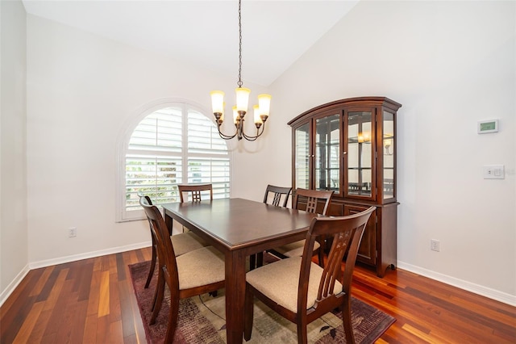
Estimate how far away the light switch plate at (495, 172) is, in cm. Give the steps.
Edges: (483, 172), (504, 172)
True span: about 19.3 cm
Span in the image = 504 - 483 = 21 px
Focal length: about 220 px
Depth = focal length * true span / span in the image = 220 * 19.3 / 21 = 202.2 cm
